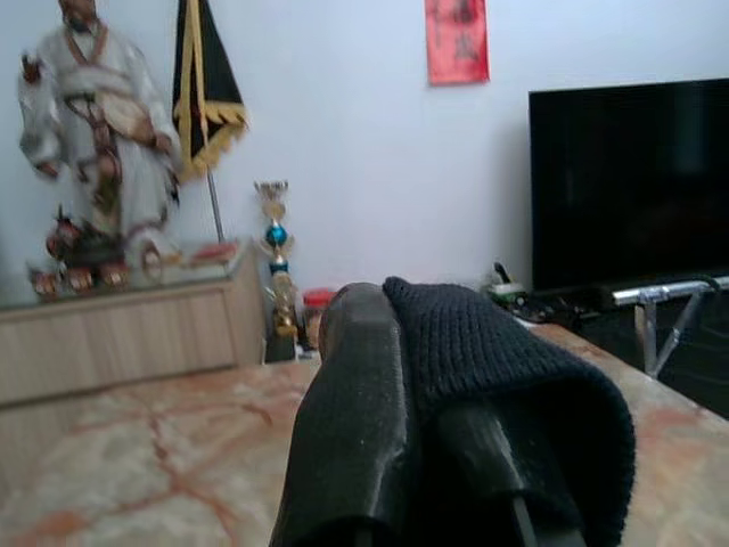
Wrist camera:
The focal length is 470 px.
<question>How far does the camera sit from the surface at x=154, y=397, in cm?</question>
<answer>77.4 cm</answer>
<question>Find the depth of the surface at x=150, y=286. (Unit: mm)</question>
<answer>857 mm</answer>
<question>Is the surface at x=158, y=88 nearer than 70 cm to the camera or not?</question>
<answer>No</answer>
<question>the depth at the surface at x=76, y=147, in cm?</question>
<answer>116.3 cm</answer>
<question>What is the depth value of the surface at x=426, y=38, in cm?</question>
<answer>134.2 cm</answer>
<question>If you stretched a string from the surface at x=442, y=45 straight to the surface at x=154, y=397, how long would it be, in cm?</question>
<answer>119.5 cm</answer>
